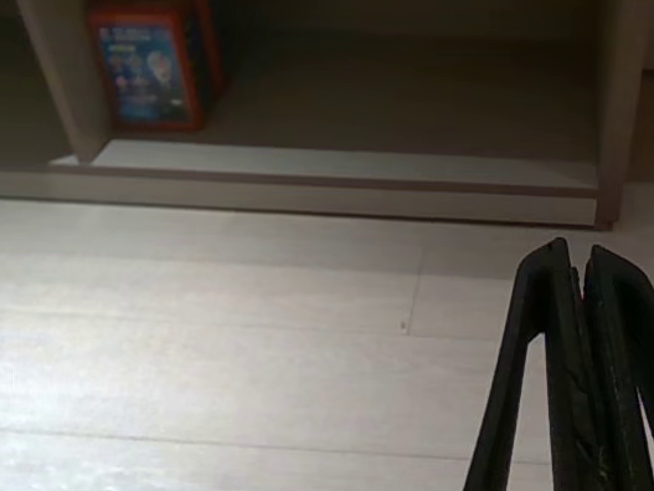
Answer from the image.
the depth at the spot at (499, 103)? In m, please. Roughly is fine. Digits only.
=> 1.36
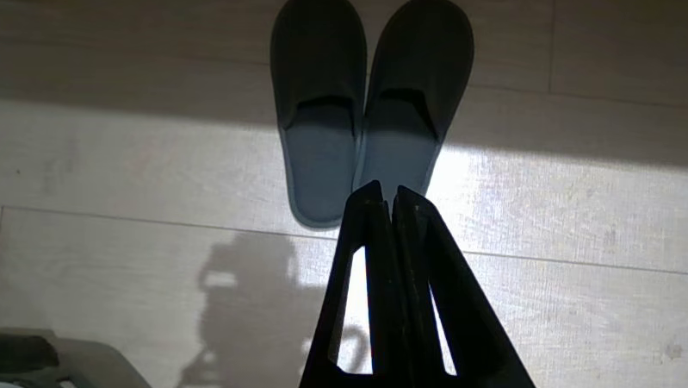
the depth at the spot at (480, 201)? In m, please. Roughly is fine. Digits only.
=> 0.64
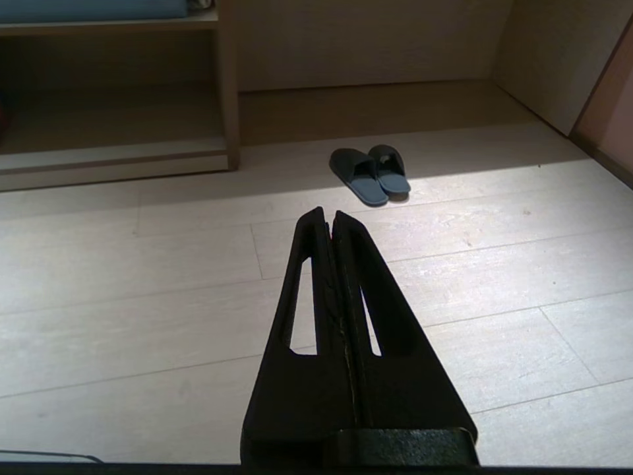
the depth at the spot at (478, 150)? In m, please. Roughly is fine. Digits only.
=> 1.45
